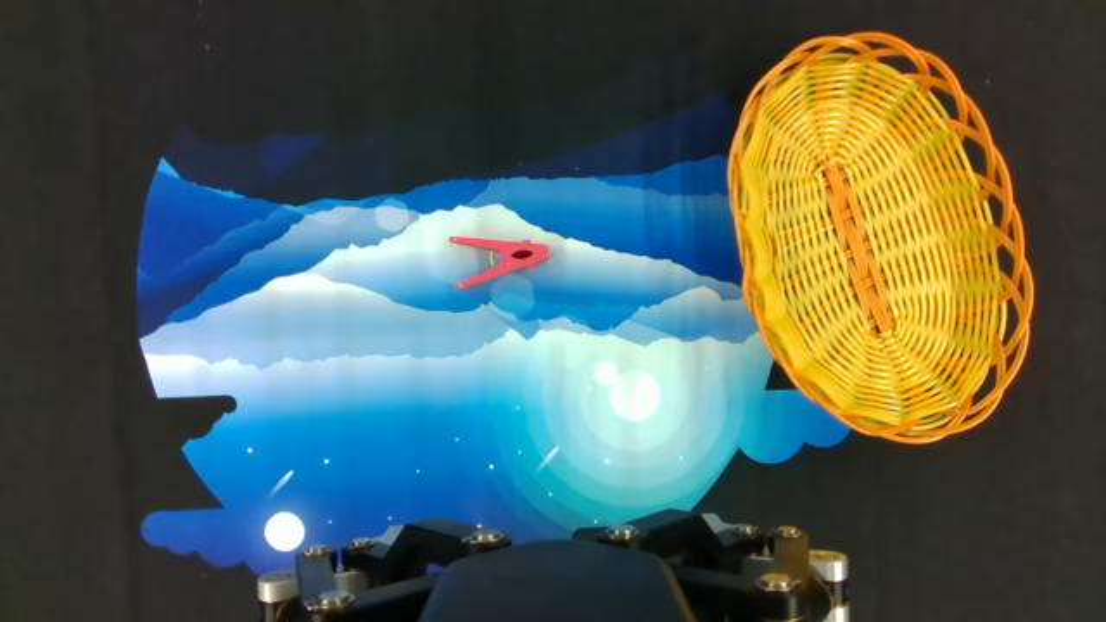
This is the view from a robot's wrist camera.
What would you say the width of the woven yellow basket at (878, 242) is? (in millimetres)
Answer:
approximately 148 millimetres
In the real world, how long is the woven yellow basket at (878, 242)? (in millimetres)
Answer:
approximately 214 millimetres
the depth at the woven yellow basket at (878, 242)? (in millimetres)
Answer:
approximately 439 millimetres
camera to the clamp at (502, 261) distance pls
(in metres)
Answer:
approximately 0.441 metres
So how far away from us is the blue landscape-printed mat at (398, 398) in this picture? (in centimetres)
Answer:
approximately 44.7 centimetres
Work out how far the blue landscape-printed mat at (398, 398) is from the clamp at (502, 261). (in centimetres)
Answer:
approximately 9.8 centimetres
